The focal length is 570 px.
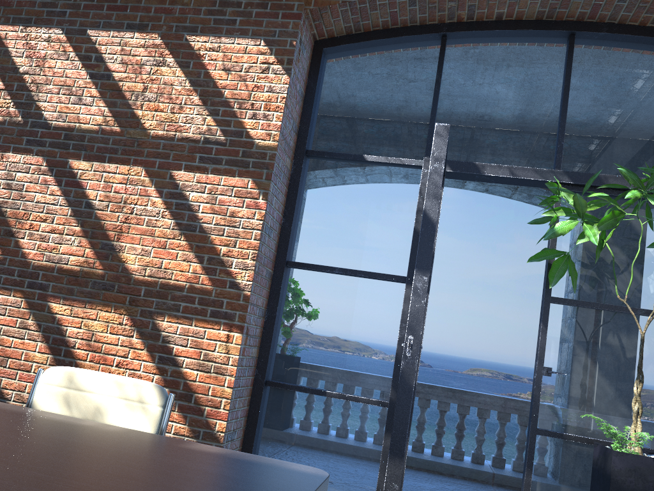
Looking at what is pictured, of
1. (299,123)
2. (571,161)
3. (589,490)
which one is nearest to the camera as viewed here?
(589,490)

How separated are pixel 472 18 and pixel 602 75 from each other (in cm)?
97

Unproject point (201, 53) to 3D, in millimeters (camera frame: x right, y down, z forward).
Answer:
(-858, -1467, 3870)

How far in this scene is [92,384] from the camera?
2.07 m

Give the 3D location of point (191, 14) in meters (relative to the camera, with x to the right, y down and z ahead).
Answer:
(-0.94, -1.76, 3.94)

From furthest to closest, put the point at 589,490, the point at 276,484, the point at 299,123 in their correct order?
the point at 299,123
the point at 589,490
the point at 276,484

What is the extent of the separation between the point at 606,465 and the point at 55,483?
2.71 meters

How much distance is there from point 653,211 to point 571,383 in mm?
1227

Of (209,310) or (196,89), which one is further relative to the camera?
(196,89)

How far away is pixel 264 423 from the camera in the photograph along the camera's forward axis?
3840 mm

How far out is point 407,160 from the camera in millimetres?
3942

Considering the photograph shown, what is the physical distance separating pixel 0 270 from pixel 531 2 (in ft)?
13.1

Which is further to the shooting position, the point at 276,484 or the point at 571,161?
the point at 571,161

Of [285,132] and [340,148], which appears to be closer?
[285,132]

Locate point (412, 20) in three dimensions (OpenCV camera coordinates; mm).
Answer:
(608, -1749, 4007)

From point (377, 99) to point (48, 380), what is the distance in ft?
9.66

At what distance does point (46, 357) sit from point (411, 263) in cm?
247

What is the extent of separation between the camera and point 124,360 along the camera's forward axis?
3.58 meters

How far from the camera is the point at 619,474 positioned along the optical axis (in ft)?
9.11

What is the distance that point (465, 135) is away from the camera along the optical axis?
3.94 meters

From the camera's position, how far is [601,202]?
3.48 meters

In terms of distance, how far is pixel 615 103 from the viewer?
150 inches

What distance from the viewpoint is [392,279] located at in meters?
3.82
